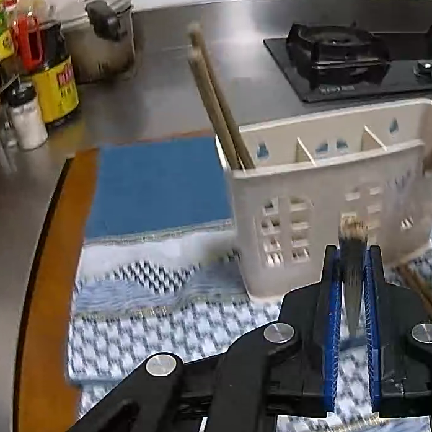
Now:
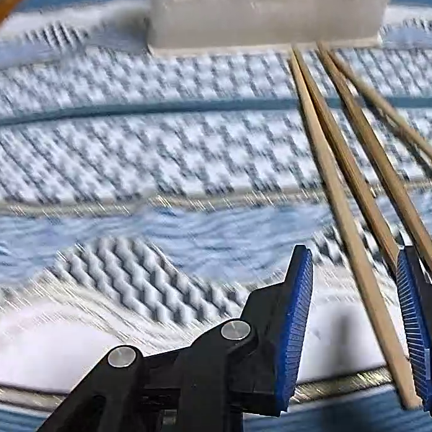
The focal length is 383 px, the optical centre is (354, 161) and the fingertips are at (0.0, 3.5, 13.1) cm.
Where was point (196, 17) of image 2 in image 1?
[288, 273]
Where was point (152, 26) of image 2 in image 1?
[246, 274]
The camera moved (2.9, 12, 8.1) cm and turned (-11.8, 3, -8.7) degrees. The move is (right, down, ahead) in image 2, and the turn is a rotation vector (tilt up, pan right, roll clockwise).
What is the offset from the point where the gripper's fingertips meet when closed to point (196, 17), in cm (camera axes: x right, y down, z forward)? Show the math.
Match in image 1: (288, 273)
Lens distortion: too large to triangulate
Depth by eye: about 23.8 cm
Right of the camera: about -11.0 cm
Down from the camera: about -10.1 cm
From the fingertips = (right, down, depth) - fingertips = (-11.0, -10.1, 23.8) - (0.0, 3.5, 13.1) = (-11.0, -13.6, 10.7) cm
Between the fingers? no
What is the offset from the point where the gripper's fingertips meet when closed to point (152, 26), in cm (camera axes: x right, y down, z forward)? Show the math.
Match in image 1: (246, 274)
Lens distortion: too large to triangulate
Depth by eye: about 23.5 cm
Right of the camera: about -14.5 cm
Down from the camera: about -9.7 cm
From the fingertips = (right, down, depth) - fingertips = (-14.5, -9.7, 23.5) - (0.0, 3.5, 13.1) = (-14.5, -13.2, 10.4) cm
Between the fingers? no
